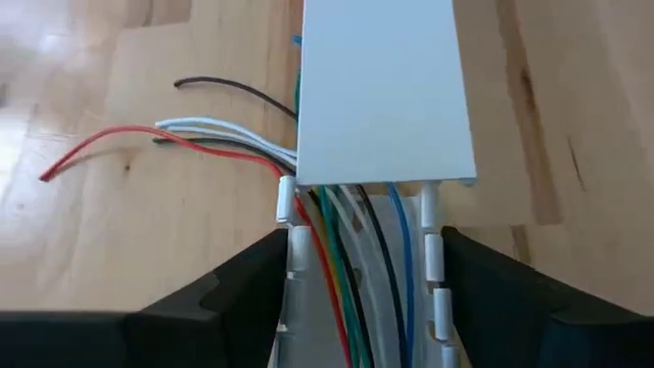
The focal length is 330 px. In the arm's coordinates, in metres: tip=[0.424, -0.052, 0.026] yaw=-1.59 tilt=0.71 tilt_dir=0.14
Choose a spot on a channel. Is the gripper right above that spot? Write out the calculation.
Channel: at (291, 245)
Spot straight below the gripper: (362, 252)
Gap right in the image ≈ -0.020 m
Gap up in the image ≈ -0.002 m
Image right, in the arm's axes = (cos(yaw), sin(yaw)) = (cos(-1.59), sin(-1.59)) = (-0.019, -1.000)
Image up, in the arm's axes = (-sin(yaw), cos(yaw)) = (1.000, -0.019)
Move = gap right × image right + gap up × image up = -0.020 × (-0.019, -1.000) + (-0.002) × (1.000, -0.019) = (-0.002, 0.020) m
Target = tip + move = (0.424, -0.052) + (-0.002, 0.020) = (0.422, -0.032) m
Length of the move = √((-0.002)² + 0.020²) = 0.02010 m
Lined up (within 0.02 m)? 0.02010 ≥ 0.02, so no
